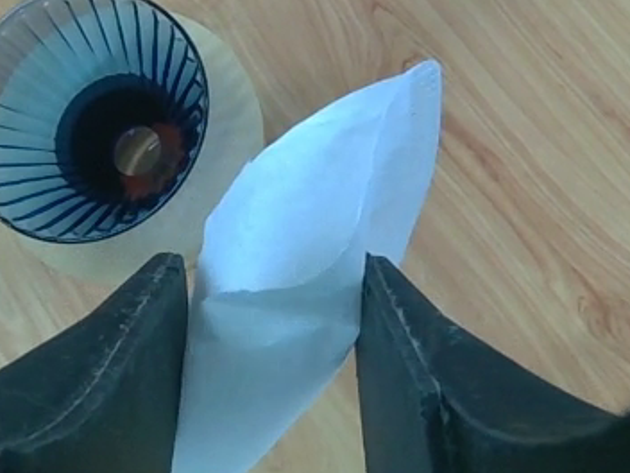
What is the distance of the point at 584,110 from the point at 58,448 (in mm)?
436

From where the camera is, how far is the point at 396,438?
9.4 cm

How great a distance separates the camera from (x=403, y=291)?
121 millimetres

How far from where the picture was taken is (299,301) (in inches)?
5.61

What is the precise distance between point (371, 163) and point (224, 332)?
0.139 ft

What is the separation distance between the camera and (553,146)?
450 millimetres

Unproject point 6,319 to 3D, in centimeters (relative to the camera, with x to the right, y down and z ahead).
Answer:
(-18.8, 5.0, 46.2)

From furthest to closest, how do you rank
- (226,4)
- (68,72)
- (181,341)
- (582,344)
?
(226,4) > (582,344) > (68,72) > (181,341)

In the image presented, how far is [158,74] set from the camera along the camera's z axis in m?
0.303

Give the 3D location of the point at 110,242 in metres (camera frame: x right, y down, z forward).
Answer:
(-0.085, 0.002, 0.315)

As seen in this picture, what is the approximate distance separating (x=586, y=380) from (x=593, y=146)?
0.432 feet

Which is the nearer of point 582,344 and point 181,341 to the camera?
point 181,341

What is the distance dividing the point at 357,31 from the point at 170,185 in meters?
0.216

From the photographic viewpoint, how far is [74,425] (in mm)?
70

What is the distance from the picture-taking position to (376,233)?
14.9 cm

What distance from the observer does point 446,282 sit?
1.464 feet

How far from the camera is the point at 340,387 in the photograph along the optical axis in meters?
0.446

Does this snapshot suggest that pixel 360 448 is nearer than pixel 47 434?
No

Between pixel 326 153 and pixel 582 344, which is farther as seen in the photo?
pixel 582 344

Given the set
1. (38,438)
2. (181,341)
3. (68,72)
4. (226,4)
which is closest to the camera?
(38,438)

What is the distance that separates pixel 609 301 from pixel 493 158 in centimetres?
10.2

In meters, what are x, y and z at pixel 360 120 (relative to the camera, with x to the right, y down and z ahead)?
(0.009, -0.023, 0.150)

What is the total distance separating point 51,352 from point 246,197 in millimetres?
62
